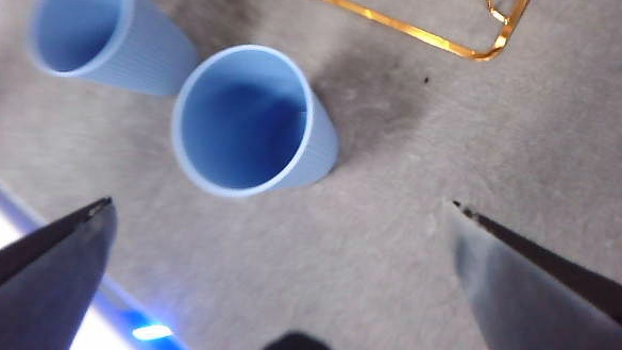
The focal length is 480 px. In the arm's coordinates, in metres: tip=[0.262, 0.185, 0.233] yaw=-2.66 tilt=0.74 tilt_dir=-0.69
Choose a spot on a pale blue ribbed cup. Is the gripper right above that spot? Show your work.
Pale blue ribbed cup: at (98, 30)
Going straight down, the gripper lands at: (396, 255)
Error right in the image ≈ -0.213 m
Error up in the image ≈ 0.165 m
Image right, in the arm's axes = (cos(yaw), sin(yaw)) = (cos(-2.66), sin(-2.66)) = (-0.886, -0.463)
Image up, in the arm's axes = (-sin(yaw), cos(yaw)) = (0.463, -0.886)
Move = error right × image right + error up × image up = -0.213 × (-0.886, -0.463) + 0.165 × (0.463, -0.886) = (0.265, -0.048) m
New position = tip + move = (0.262, 0.185) + (0.265, -0.048) = (0.527, 0.137) m
Distance to move = √(0.265² + (-0.048)²) = 0.269 m
Lined up (within 0.02 m)? 0.269 ≥ 0.02, so no
